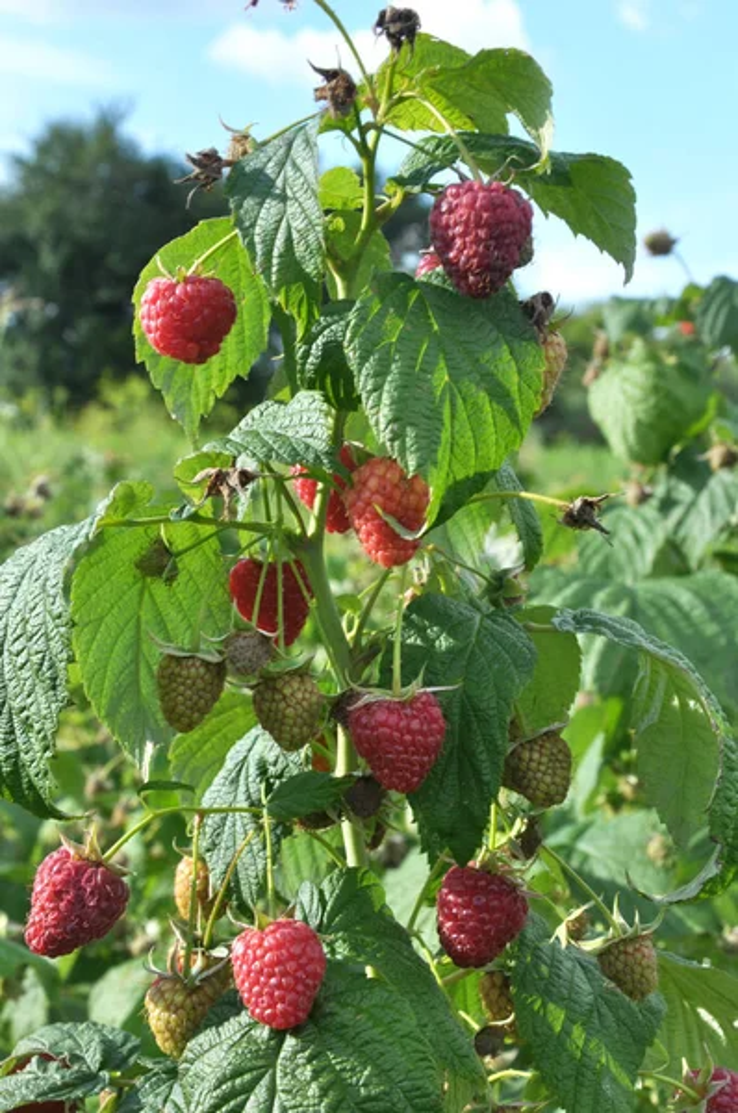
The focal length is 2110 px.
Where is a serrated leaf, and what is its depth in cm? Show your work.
Position in the image: (141, 620)
Edges: (114, 733), (171, 524)
Size in the image = sqrt((171 - 114)^2 + (733 - 524)^2) = 217 px
Physical size ≈ 5.0 cm
Depth = focal length * physical size / size in the image = 2110 * 5.0 / 217 = 48.6 cm
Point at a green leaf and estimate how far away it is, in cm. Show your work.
Position in the image: (466, 711)
Edges: (460, 861), (468, 605)
Size in the image = sqrt((468 - 460)^2 + (861 - 605)^2) = 256 px
Physical size ≈ 5.4 cm
Depth = focal length * physical size / size in the image = 2110 * 5.4 / 256 = 44.5 cm
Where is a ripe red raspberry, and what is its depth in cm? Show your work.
Position in the image: (481, 234)
Edges: (475, 295), (483, 182)
Size in the image = sqrt((483 - 475)^2 + (295 - 182)^2) = 113 px
Physical size ≈ 2.3 cm
Depth = focal length * physical size / size in the image = 2110 * 2.3 / 113 = 42.9 cm
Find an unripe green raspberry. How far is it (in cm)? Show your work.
Position in the image: (290, 709)
Edges: (277, 678), (303, 744)
Size in the image = sqrt((303 - 277)^2 + (744 - 678)^2) = 71 px
Physical size ≈ 1.5 cm
Depth = focal length * physical size / size in the image = 2110 * 1.5 / 71 = 44.6 cm
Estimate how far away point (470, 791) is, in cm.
44.2
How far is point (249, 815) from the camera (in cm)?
47.3
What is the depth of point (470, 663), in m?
0.45
